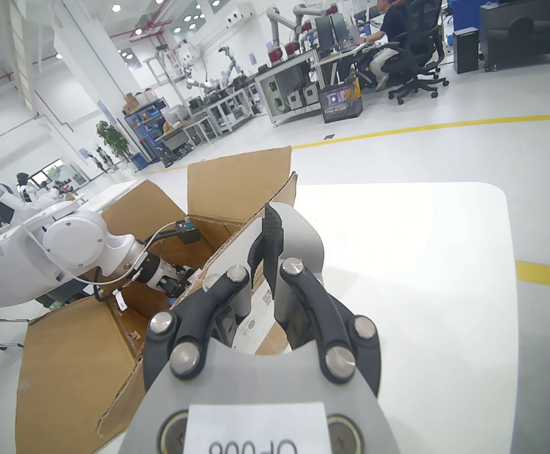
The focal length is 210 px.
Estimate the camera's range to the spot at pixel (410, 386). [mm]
Roughly 230 millimeters
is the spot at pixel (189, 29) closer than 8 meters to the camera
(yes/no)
Yes
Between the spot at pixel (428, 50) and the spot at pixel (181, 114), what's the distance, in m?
Roughly 5.081 meters
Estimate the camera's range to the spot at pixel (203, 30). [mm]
Roughly 5299 millimeters
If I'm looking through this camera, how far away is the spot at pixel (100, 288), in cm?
Roughly 34.2 centimeters
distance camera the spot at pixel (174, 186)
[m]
Roughly 3.559 meters
